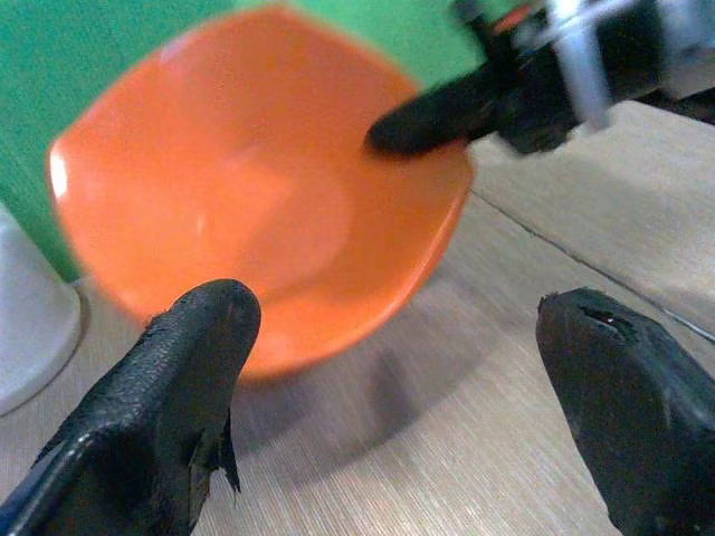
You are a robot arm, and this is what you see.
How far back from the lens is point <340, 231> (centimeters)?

~25.3 cm

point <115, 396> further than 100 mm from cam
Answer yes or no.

no

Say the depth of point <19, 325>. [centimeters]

~23.7 cm

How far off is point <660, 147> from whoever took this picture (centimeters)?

~36.2 cm

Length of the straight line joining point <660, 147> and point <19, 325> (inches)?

~17.9 in

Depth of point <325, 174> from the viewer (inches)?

~10.4 in

